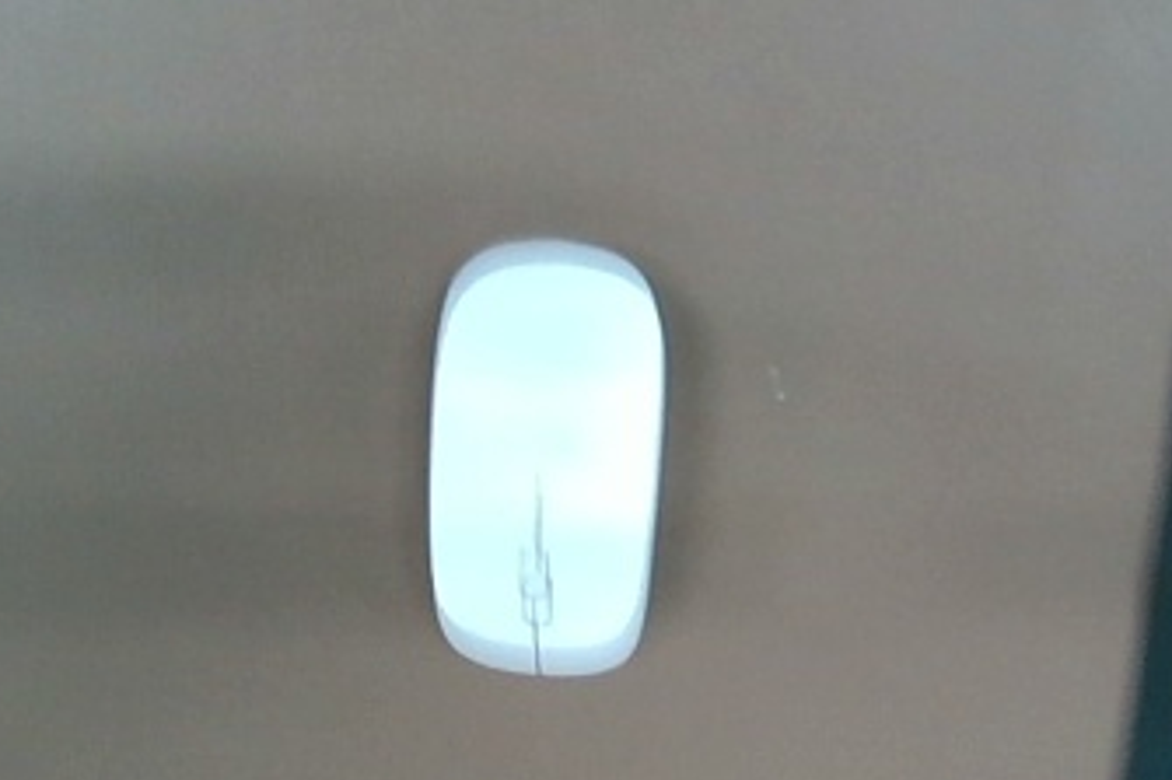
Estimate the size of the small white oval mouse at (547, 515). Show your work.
Physical span: about 11.7 cm
Edges: (547, 243), (547, 673)
Span in pixels = 673 - 243 = 430 px
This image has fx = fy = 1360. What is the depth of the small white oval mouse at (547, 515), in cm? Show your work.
Distance from the camera = focal length * physical span / span in pixels = 1360 * 11.7 / 430 = 37.0 cm
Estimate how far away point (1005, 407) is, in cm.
36.0
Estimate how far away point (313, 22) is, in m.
0.34
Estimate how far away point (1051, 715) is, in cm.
38.3
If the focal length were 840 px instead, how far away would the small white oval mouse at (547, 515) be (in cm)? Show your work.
Distance from the camera = focal length * physical span / span in pixels = 840 * 11.7 / 430 = 22.9 cm
